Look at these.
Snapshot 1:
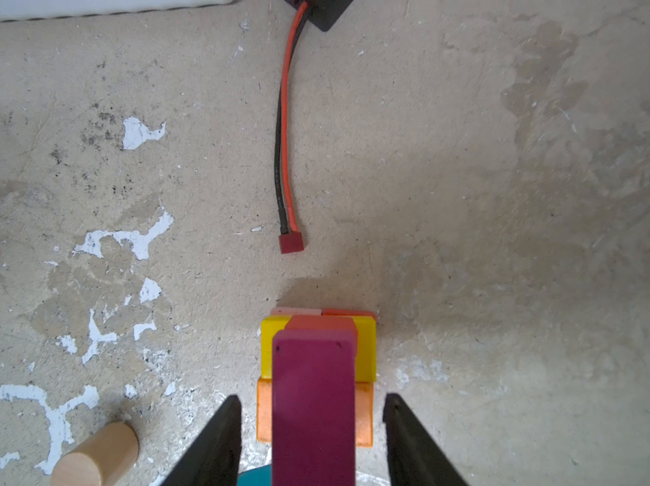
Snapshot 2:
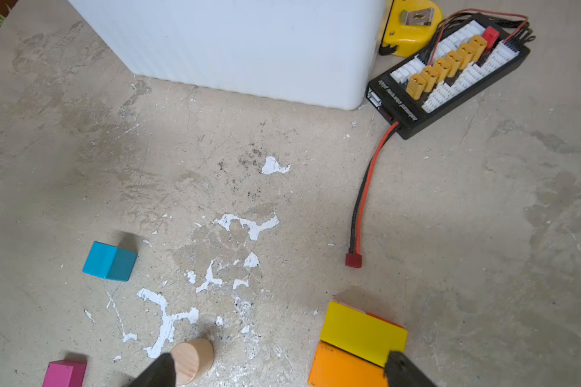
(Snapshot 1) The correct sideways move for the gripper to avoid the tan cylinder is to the right.
